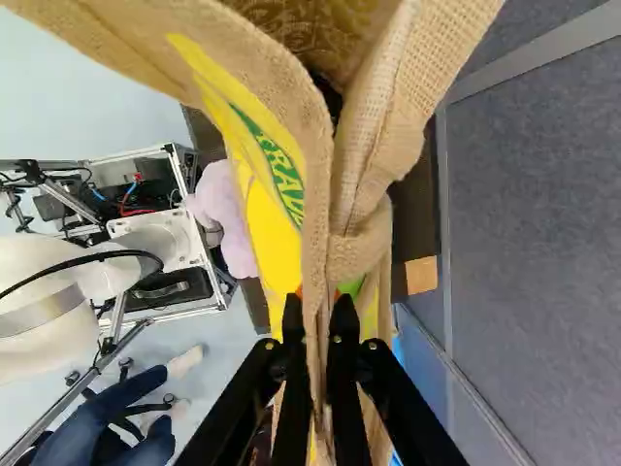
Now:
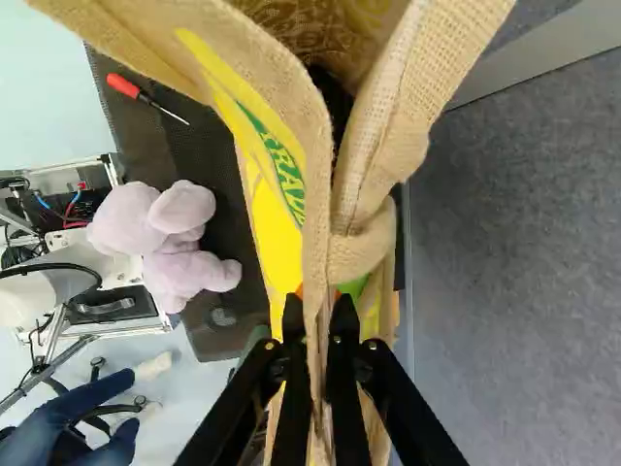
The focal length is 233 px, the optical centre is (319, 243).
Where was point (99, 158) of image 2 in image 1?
[163, 147]
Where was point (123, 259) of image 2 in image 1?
[185, 242]
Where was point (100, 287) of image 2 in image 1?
[161, 271]
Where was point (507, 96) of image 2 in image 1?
[552, 67]
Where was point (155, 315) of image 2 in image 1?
[208, 296]
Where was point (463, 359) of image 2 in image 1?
[512, 295]
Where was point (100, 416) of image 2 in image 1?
[128, 418]
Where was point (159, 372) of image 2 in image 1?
[189, 367]
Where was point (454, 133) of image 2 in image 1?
[500, 102]
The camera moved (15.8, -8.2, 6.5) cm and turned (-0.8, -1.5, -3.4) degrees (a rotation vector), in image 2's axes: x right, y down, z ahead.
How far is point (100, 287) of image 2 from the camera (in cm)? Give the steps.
In image 1: (161, 271)
Lens distortion: small
Corrected for the turn = (161, 271) rotated by (0.8, 1.5, 3.4) degrees = (169, 258)
Parallax in x = 169 - 100 = 69 px
Pixels from centre = 169 - 319 = -150 px
Depth = (focal length × move right - pixels from centre × move ahead) / parallax = (233 × 15.8 - (-150) × 6.5) / 69 = (3681.4 - (-975)) / 69 = 4656.4 / 69 = 67.5 cm
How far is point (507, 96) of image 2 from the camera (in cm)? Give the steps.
In image 1: (552, 67)
Lens distortion: too large to triangulate
Estimated depth ≈ 24.4 cm
